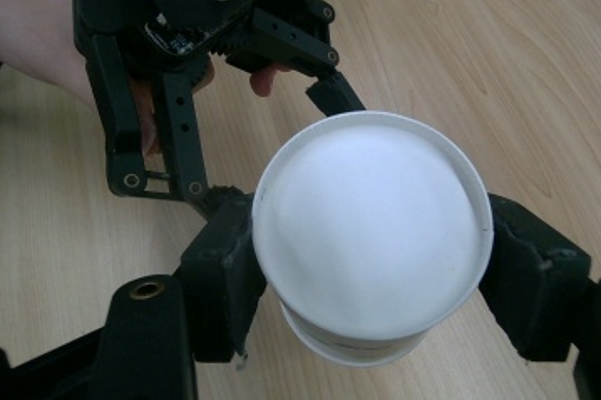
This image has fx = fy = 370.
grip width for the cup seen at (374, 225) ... 5.3 cm
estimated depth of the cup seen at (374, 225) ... 8.1 cm
